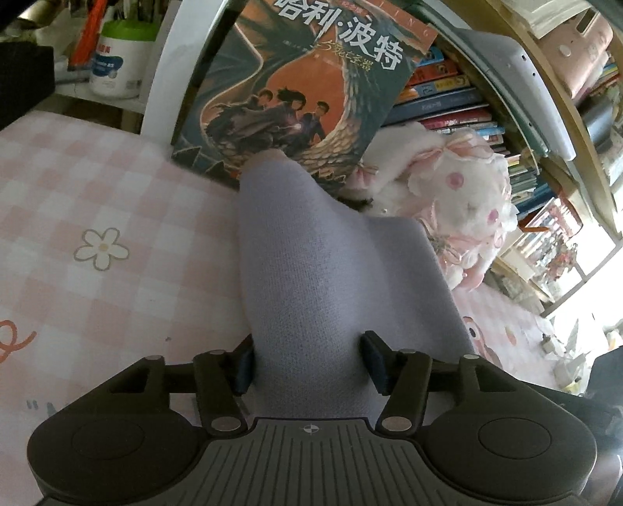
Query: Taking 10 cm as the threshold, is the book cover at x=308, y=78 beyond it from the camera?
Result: Yes
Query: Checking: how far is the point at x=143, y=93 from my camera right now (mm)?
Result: 268 mm
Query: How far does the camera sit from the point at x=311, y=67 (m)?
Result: 0.203 m
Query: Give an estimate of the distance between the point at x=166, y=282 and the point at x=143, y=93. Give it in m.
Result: 0.273 m
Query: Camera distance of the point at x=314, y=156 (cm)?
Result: 24.2 cm
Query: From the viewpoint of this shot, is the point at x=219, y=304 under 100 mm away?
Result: No
